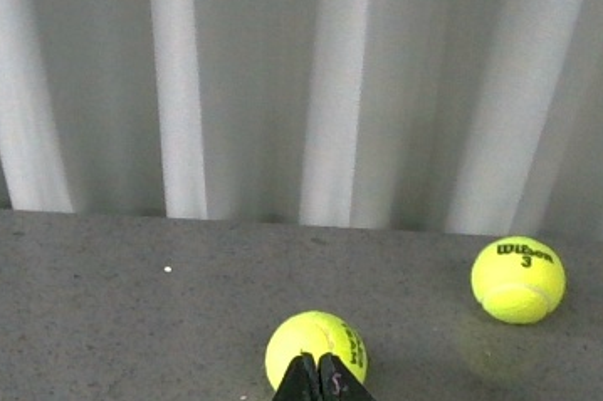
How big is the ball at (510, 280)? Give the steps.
True size ≈ 6.9 cm
Edges: (471, 280), (565, 280)
Size in the image = 565 - 471 = 94 px
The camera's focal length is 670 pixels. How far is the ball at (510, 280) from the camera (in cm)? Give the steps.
Depth = focal length · true size / size in the image = 670 · 6.9 / 94 = 49.2 cm
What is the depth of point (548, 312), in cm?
52.1
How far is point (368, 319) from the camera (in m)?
0.540
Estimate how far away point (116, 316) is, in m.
0.535
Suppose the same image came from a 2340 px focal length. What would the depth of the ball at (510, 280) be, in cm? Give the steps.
Depth = focal length · true size / size in the image = 2340 · 6.9 / 94 = 171.8 cm
